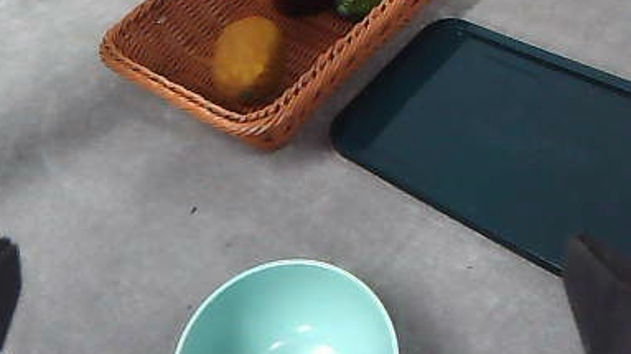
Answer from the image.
From the tips of the fingers, how far forward along the approach axis is the dark teal flat plate at (559, 150)?
A: 0.351 metres
B: 1.339 metres
C: 0.686 metres
D: 0.180 metres
A: 0.351 metres
Estimate the left/right move needed to align the gripper with the orange fruit at (246, 60).
A: left 0.034 metres
B: right 0.034 metres
A: left 0.034 metres
Would the gripper have to move left or right to meet the dark teal flat plate at (559, 150)?
A: right
B: left
A: right
What distance along the pointing axis separates the jaws from the orange fruit at (246, 60)?
A: 1.888 metres
B: 4.018 metres
C: 0.417 metres
D: 0.887 metres
C: 0.417 metres
